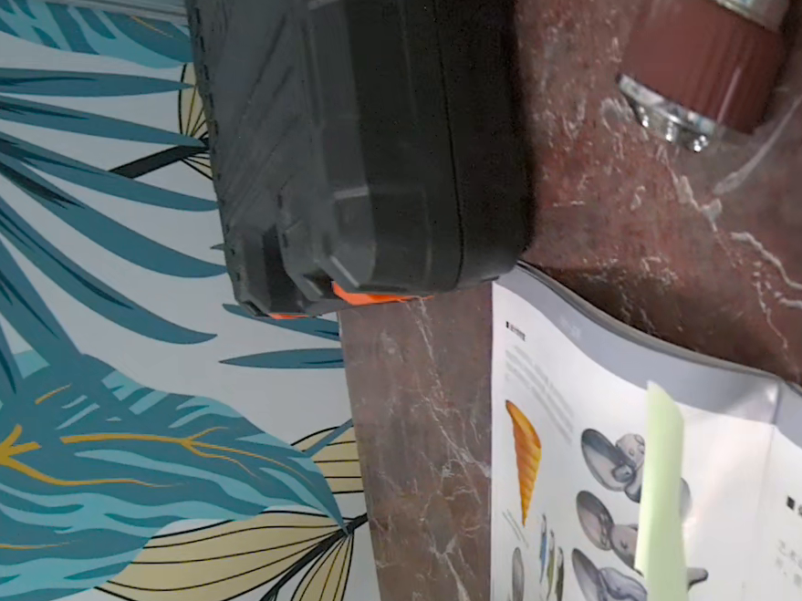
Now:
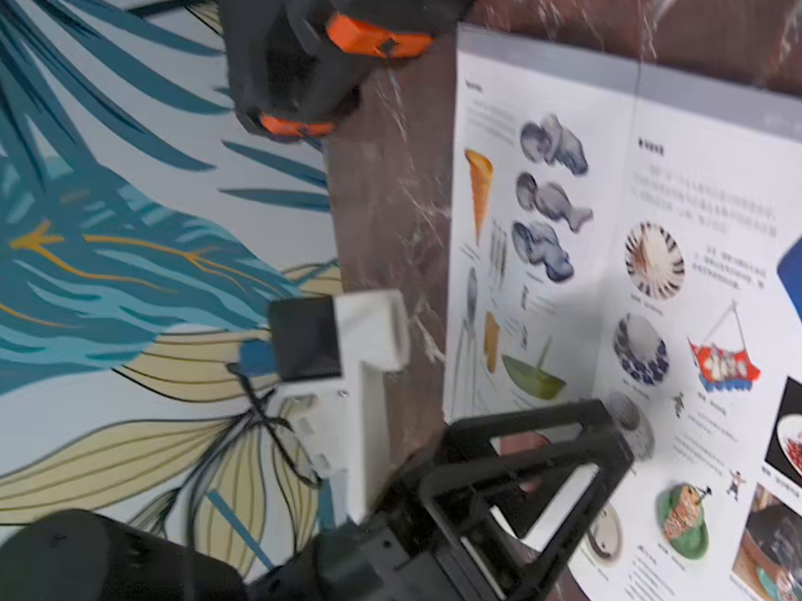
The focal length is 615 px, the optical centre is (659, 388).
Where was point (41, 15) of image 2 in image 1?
[11, 190]
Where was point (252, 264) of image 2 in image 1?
[258, 440]
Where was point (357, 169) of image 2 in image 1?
[375, 355]
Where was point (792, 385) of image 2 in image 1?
out of view
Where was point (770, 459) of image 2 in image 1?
out of view
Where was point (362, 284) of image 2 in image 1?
[382, 477]
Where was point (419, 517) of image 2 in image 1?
out of view
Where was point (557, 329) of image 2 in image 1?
out of view
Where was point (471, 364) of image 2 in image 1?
out of view
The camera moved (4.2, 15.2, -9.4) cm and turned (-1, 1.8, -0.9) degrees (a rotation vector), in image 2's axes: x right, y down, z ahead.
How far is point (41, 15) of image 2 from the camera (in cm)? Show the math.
Same point in image 1: (11, 190)
Lens distortion: small, but non-square pixels can throw off triangulation
Estimated depth ≈ 54.4 cm
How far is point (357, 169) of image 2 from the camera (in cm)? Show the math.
Same point in image 1: (375, 355)
Lens distortion: small, but non-square pixels can throw off triangulation
Estimated depth ≈ 56.7 cm
